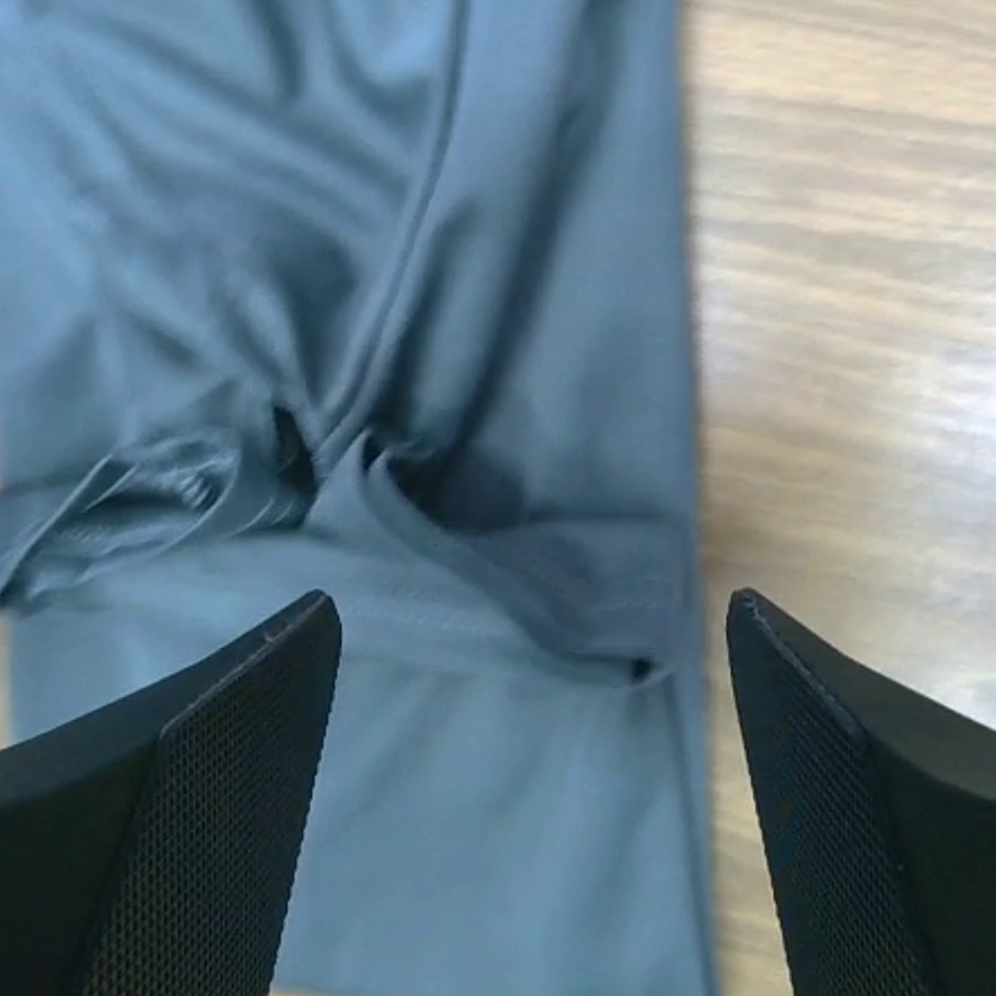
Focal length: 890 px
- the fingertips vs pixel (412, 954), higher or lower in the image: higher
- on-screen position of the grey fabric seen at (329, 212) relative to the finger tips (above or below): above
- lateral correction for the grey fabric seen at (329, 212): left
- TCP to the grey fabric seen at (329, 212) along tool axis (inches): 5.1
